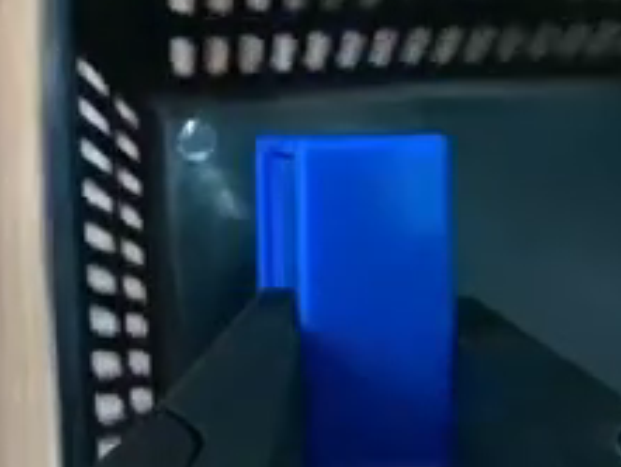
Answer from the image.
I need to know which is nearer the camera, pixel [594, 43] or pixel [94, 251].
Pixel [94, 251], by the look of it.
I need to know: is pixel [349, 66] nearer the camera than pixel [133, 350] is? Write 1 for yes and 0 for no.
0
Please compute the straight-line distance between pixel [155, 293] and pixel [133, 350].
I'd say 2.1 centimetres.
